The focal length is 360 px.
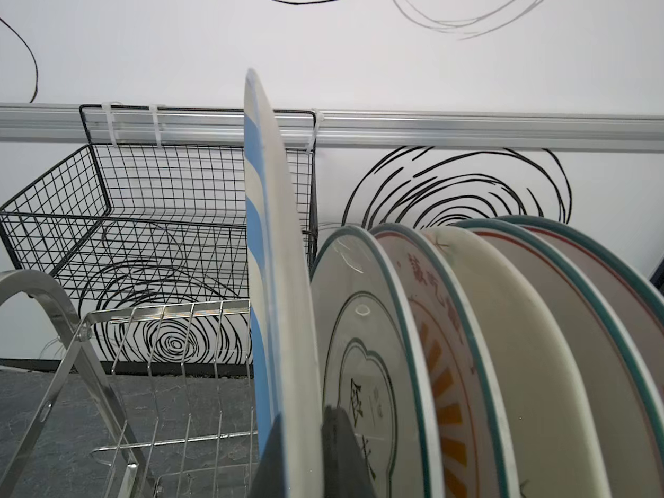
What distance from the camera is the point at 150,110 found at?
368 mm

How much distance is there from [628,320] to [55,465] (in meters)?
0.663

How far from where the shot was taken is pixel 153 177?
1.407ft

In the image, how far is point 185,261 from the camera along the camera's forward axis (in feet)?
1.789

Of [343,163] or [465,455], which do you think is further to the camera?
[343,163]

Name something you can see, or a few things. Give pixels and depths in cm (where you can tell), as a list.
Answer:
- basket [152, 240]: 50.8 cm
- racked plates [528, 377]
- striped plate [280, 266]

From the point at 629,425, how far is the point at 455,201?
40.1 centimetres

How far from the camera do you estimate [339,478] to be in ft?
0.231

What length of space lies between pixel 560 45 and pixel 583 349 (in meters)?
0.379

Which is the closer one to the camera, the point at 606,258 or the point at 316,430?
the point at 316,430

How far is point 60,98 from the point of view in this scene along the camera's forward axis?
393mm

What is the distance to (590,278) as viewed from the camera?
0.146 m

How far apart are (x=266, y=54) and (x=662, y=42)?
0.420m

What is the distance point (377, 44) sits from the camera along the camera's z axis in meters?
0.372

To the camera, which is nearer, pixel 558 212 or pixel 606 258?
pixel 606 258

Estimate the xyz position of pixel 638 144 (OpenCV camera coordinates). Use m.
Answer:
(0.356, -0.116, 0.432)

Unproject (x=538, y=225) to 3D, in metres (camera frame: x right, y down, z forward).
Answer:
(0.094, -0.011, 0.170)

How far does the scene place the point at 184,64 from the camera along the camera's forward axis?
37.6 centimetres
